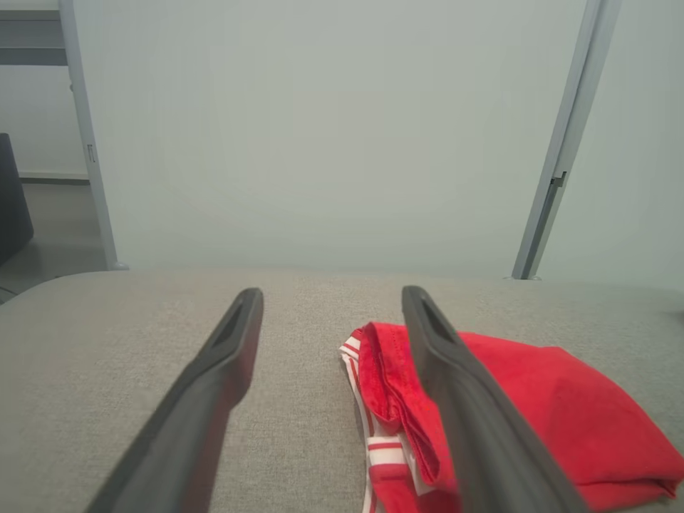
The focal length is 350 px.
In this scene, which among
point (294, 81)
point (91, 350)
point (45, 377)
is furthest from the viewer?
point (294, 81)

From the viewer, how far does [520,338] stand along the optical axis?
14.70 inches

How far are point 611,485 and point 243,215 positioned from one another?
2.336 ft

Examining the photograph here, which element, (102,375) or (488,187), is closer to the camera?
(102,375)

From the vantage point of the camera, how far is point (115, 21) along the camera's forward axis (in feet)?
2.013

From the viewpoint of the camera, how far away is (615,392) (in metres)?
0.245

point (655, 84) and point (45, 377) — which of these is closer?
point (45, 377)

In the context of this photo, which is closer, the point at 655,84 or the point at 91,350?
the point at 91,350

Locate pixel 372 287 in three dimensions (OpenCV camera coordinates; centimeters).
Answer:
(4.2, 4.3, 47.7)

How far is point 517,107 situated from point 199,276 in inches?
27.67

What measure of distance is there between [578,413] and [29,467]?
14.53 inches

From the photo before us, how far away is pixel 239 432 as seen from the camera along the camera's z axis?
0.246m

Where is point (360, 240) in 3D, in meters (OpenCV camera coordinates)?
(0.043, -0.036, 0.804)

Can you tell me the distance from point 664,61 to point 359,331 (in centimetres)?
91.3

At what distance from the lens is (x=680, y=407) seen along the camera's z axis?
292 mm

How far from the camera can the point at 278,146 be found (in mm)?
716

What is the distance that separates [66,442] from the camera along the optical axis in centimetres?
22.9

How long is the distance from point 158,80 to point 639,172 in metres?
1.055

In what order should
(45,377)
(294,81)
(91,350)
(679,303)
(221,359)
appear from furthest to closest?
1. (294,81)
2. (679,303)
3. (91,350)
4. (45,377)
5. (221,359)

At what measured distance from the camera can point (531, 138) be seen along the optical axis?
2.491 ft

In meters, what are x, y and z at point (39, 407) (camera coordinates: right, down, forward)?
(-0.235, 0.117, 0.255)

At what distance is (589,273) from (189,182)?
3.239ft

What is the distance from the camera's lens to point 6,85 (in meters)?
2.183
